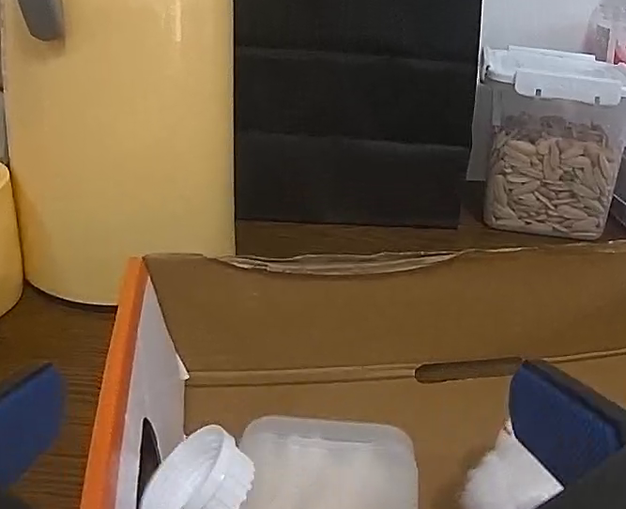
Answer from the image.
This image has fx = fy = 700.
Point x=265, y=413 is at a depth of 12.6 in.
Point x=501, y=503 lies at roughly 8.7 in from the camera.
Measured point to point, point x=174, y=424 and point x=447, y=135 are 12.1 in apart.
Point x=351, y=355 appears at a camera distance of 13.5 in.
In this photo, of point x=447, y=135 and point x=16, y=294, the one closer to the camera is point x=16, y=294.
Taking depth into account, point x=140, y=130 and point x=351, y=355 are 6.3 in apart.
